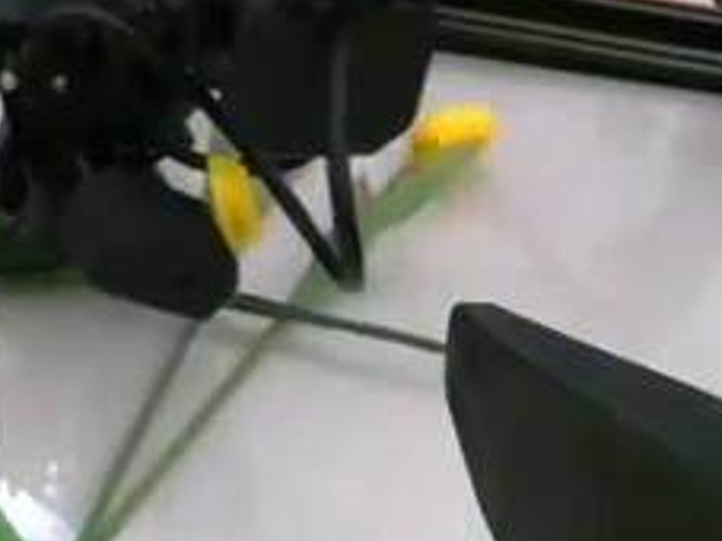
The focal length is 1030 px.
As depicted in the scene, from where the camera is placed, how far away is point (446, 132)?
52.4cm

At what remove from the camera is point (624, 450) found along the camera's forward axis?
82 mm

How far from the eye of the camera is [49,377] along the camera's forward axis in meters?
0.395

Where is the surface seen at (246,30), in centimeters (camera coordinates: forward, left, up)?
(29.2, 3.3, 6.9)

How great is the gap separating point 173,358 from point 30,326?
0.060 meters

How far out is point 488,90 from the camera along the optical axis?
1.940 feet

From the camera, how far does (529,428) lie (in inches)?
3.72

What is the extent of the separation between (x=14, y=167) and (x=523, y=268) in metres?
0.235

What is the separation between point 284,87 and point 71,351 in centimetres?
16.2

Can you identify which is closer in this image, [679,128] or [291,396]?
[291,396]

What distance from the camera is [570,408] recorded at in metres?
0.088

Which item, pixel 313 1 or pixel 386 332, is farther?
pixel 386 332

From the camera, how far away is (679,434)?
0.268ft

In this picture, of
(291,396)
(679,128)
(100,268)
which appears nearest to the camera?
(100,268)

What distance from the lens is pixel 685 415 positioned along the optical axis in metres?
0.086

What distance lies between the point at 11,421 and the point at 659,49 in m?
0.434

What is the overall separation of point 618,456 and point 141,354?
348mm

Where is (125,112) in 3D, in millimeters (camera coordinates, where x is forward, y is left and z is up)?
(343, 80, 53)

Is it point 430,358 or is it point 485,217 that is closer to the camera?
point 430,358

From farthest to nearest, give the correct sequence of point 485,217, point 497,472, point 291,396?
1. point 485,217
2. point 291,396
3. point 497,472

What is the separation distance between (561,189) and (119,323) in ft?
0.783

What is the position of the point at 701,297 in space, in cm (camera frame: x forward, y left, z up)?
(50.9, -14.7, -1.0)

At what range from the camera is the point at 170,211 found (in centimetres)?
33.5
